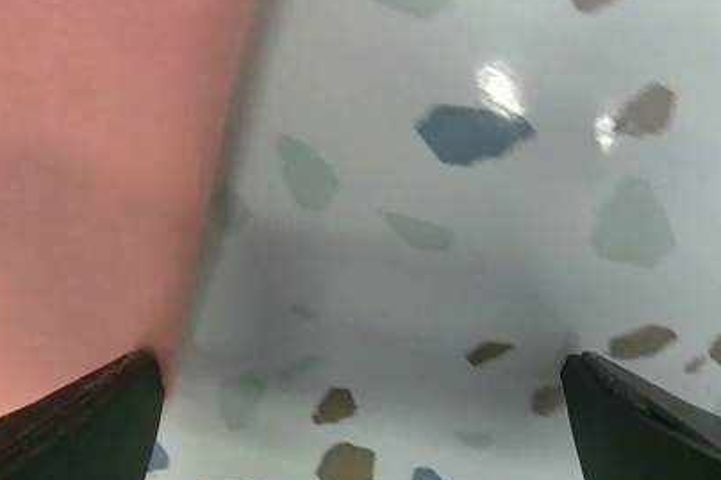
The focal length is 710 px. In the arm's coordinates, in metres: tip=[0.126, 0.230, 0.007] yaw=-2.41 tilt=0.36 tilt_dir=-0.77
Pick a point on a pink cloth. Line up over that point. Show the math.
Pink cloth: pixel (15, 20)
Spot straight below the gripper: (361, 362)
Error right in the image ≈ -0.056 m
Error up in the image ≈ 0.071 m
Image right, in the arm's axes = (cos(yaw), sin(yaw)) = (cos(-2.41), sin(-2.41)) = (-0.744, -0.668)
Image up, in the arm's axes = (-sin(yaw), cos(yaw)) = (0.668, -0.744)
Move = error right * image right + error up * image up = -0.056 * (-0.744, -0.668) + 0.071 * (0.668, -0.744) = (0.089, -0.015) m
New position = tip + move = (0.126, 0.230) + (0.089, -0.015) = (0.215, 0.215) m
Distance to move = sqrt(0.089^2 + (-0.015)^2) = 0.090 m
Lined up to begin with (within 0.02 m)? 0.090 >= 0.02, so no
